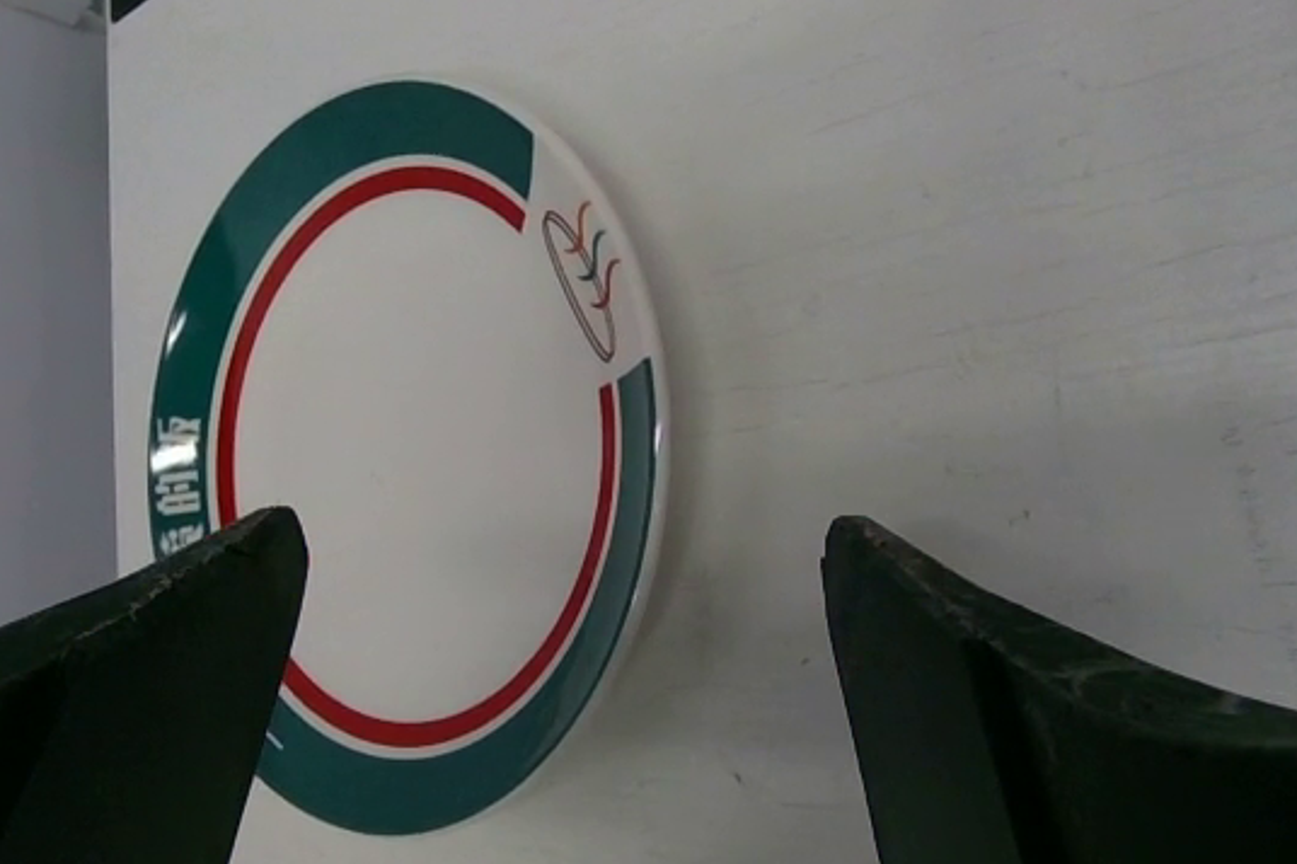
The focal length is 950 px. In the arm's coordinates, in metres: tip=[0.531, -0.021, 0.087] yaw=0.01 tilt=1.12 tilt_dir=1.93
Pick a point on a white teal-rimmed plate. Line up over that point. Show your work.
White teal-rimmed plate: at (410, 356)
Going straight down, the gripper lands at: (759, 536)
Offset right in the picture ~ -0.108 m
Offset up in the picture ~ 0.052 m
Picture right, in the arm's axes = (cos(yaw), sin(yaw)) = (cos(0.01), sin(0.01)) = (1.000, 0.010)
Picture up, in the arm's axes = (-sin(yaw), cos(yaw)) = (-0.010, 1.000)
Move = offset right * picture right + offset up * picture up = -0.108 * (1.000, 0.010) + 0.052 * (-0.010, 1.000) = (-0.109, 0.051) m
Target = tip + move = (0.531, -0.021) + (-0.109, 0.051) = (0.422, 0.030) m
Distance to move = sqrt((-0.109)**2 + 0.051**2) = 0.120 m
Lined up before the move (within 0.02 m)? 0.120 >= 0.02, so no
